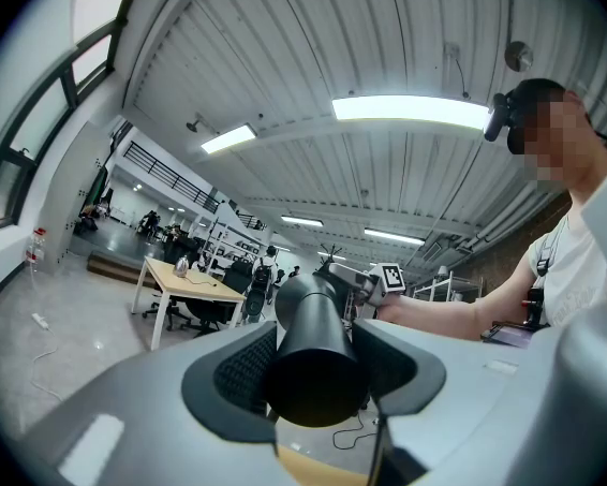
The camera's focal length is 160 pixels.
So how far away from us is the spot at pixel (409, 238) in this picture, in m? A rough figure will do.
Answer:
2.7
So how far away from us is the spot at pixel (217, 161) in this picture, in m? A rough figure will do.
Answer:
3.0
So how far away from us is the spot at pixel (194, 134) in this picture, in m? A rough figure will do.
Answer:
2.3
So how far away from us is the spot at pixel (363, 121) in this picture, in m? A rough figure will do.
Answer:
1.3
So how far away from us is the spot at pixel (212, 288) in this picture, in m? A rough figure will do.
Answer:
1.7
